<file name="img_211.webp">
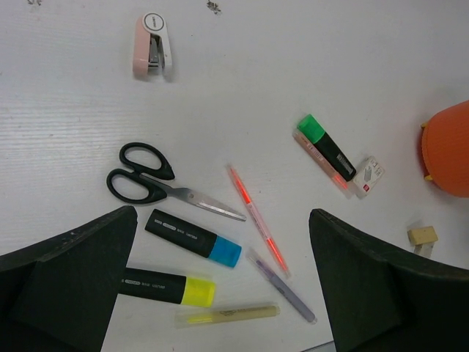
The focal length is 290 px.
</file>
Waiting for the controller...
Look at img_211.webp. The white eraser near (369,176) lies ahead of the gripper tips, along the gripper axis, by 17.3 centimetres.
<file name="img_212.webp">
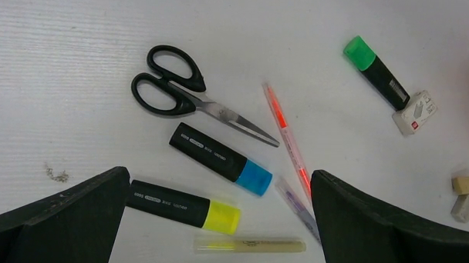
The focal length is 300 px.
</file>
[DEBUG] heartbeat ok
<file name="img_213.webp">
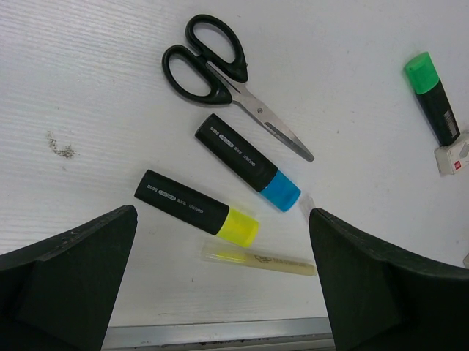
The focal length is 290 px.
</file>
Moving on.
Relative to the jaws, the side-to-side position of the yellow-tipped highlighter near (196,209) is 2.2 centimetres left.
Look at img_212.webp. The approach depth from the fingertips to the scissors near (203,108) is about 12.6 centimetres.
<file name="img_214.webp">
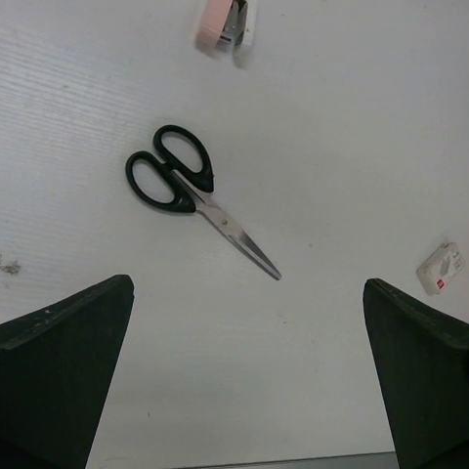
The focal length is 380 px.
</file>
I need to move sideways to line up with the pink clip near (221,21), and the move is 2.5 centimetres left.
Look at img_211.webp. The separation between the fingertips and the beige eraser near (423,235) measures 38.9 centimetres.
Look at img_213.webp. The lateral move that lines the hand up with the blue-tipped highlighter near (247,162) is 1.9 centimetres right.
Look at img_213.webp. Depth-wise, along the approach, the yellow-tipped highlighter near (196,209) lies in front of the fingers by 4.4 centimetres.
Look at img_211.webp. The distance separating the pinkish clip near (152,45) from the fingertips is 24.2 centimetres.
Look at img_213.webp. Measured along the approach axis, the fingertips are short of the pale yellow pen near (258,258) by 2.8 centimetres.
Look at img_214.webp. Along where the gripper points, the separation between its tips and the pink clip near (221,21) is 23.2 centimetres.
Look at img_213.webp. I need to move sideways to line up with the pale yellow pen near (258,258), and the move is 3.0 centimetres right.
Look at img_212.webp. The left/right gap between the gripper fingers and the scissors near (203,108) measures 1.9 centimetres left.
